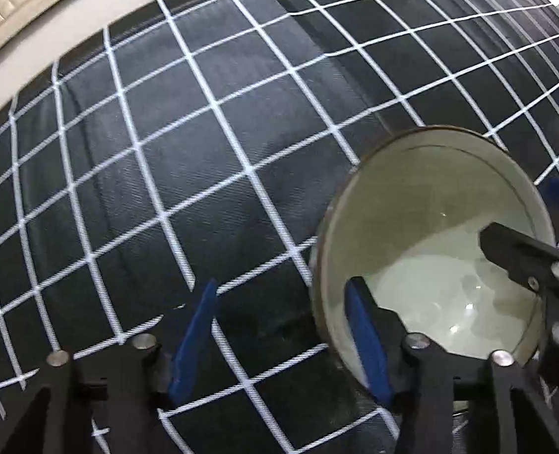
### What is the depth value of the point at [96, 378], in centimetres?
About 6.4 cm.

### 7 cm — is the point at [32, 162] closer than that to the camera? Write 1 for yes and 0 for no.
0

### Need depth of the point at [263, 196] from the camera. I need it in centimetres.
About 15.1 cm.

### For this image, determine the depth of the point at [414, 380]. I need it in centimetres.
About 6.3 cm.

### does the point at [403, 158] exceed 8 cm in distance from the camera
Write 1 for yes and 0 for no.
1

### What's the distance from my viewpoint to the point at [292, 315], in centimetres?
About 14.0 cm.

